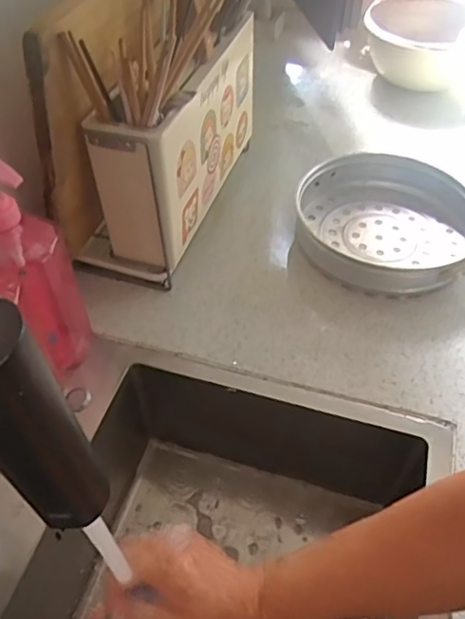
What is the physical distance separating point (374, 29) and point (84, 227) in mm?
737

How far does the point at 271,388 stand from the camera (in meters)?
0.629

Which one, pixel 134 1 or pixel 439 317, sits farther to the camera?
pixel 439 317

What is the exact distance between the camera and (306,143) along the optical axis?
101.2cm

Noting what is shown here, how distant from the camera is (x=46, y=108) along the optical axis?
50.2 cm

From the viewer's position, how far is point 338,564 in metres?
0.387

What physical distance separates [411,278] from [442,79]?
601mm

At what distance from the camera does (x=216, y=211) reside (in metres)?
0.819

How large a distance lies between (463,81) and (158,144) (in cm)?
78.3

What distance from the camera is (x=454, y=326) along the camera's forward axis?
2.246 feet

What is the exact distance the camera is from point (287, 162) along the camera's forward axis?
965mm

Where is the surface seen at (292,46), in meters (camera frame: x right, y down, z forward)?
(0.144, -0.628, 1.262)

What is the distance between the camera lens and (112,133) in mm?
555

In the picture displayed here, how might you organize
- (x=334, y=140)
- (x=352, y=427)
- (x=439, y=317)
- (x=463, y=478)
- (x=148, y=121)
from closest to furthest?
(x=463, y=478), (x=148, y=121), (x=352, y=427), (x=439, y=317), (x=334, y=140)

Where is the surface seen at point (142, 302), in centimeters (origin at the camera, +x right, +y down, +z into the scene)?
(-12.0, -0.9, 71.0)

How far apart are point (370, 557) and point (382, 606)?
0.031 metres

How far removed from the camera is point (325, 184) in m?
0.852

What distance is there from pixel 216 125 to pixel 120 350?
32.6cm

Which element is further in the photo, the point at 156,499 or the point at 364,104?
the point at 364,104

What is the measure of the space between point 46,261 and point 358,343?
15.00 inches

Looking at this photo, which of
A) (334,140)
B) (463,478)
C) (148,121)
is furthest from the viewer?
(334,140)

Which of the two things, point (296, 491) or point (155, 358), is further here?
point (296, 491)

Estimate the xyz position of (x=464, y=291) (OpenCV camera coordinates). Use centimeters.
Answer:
(30.5, -2.4, 71.2)
